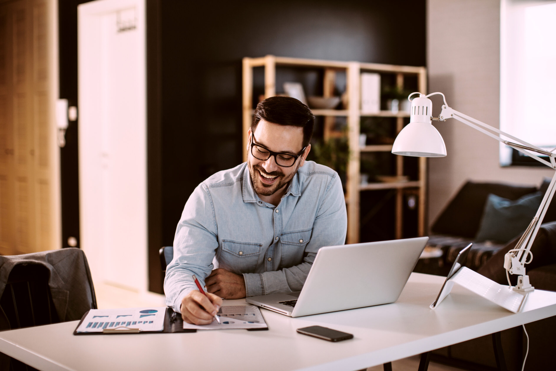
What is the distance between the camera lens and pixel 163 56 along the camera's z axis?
4.23 metres

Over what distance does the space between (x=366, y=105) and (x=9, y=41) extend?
149 inches

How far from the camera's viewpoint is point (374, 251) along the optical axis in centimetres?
149

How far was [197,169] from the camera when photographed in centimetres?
443

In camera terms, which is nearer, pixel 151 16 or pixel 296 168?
pixel 296 168

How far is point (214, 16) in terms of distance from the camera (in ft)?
14.8

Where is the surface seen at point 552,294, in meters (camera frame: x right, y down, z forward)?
(0.88, 0.35, 1.84)

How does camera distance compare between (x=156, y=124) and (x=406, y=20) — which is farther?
(x=406, y=20)

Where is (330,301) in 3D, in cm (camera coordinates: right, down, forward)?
(14, 31, 153)

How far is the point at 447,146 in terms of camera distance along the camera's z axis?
625cm

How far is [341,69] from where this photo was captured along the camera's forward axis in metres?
5.49

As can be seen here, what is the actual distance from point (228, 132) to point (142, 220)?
974mm

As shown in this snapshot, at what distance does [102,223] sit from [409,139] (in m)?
4.07

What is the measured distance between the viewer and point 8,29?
19.9ft

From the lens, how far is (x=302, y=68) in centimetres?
526

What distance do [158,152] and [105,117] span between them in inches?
45.8

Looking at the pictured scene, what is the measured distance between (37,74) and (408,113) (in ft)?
11.9

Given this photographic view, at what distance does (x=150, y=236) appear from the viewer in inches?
174

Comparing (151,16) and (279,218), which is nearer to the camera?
(279,218)

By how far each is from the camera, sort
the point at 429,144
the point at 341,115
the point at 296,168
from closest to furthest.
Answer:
the point at 429,144
the point at 296,168
the point at 341,115

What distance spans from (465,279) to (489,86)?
4.64m

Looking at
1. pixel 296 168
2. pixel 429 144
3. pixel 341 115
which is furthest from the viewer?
pixel 341 115

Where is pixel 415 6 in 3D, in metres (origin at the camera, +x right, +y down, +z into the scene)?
(1.51, -1.97, 6.34)
